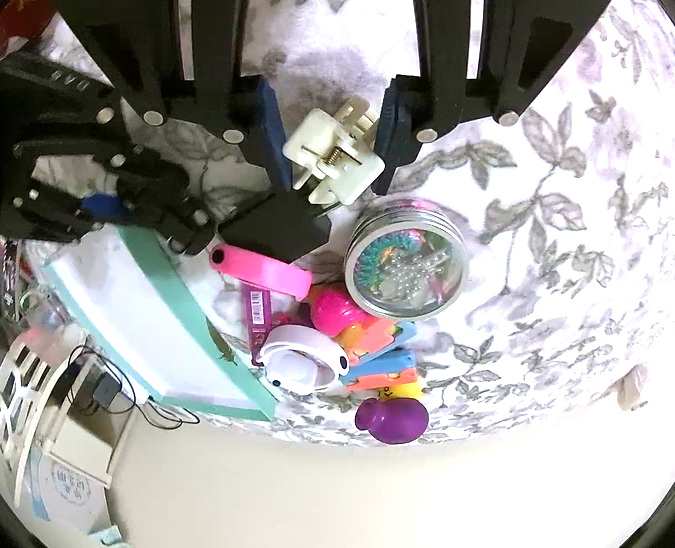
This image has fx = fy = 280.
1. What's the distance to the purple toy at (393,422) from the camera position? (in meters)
about 0.224 m
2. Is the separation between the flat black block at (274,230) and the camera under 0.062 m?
no
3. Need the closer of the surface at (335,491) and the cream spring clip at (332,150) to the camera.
the cream spring clip at (332,150)
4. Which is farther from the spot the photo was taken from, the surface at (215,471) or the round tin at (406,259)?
the surface at (215,471)
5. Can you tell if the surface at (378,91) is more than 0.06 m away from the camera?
yes
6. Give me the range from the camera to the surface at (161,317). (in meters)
about 0.247 m
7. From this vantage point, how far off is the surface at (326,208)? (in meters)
about 0.134 m
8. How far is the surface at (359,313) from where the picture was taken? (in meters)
about 0.171 m
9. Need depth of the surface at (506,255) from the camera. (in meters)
about 0.165 m
